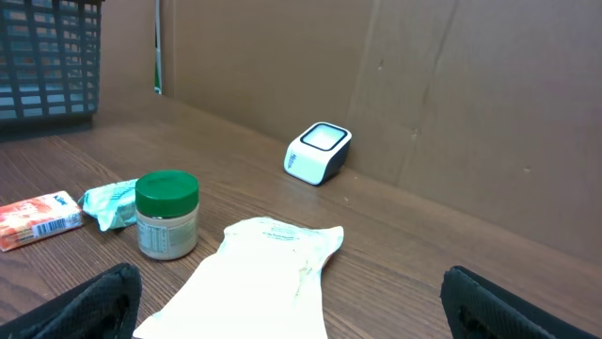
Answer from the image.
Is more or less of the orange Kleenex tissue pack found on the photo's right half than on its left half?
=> Less
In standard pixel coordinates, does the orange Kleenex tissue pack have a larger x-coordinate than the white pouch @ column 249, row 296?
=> No
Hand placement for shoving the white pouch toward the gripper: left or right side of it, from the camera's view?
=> Left
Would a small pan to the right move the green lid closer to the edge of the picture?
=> Yes
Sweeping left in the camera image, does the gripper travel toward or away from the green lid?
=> Toward
